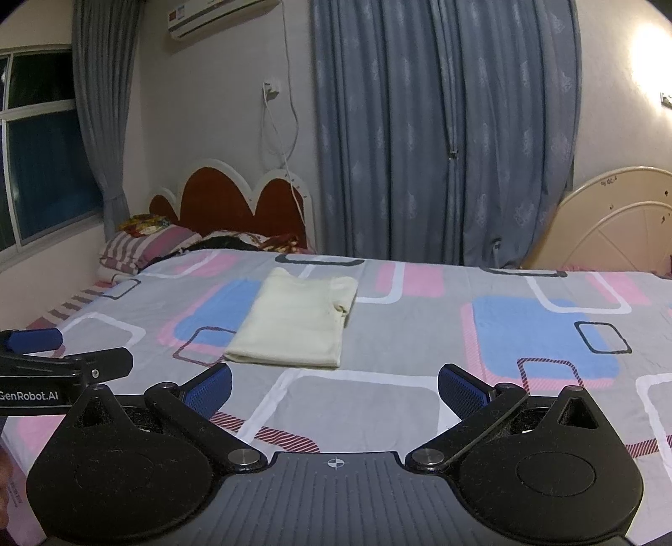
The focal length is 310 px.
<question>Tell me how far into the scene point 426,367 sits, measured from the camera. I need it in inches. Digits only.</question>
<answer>16.4</answer>
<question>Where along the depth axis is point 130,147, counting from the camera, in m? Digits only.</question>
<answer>1.818</answer>
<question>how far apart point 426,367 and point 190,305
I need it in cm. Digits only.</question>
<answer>49.5</answer>
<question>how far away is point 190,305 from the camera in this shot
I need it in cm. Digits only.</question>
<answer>62.7</answer>
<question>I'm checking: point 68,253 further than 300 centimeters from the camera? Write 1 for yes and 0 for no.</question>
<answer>0</answer>
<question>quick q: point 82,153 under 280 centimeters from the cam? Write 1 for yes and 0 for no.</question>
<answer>1</answer>
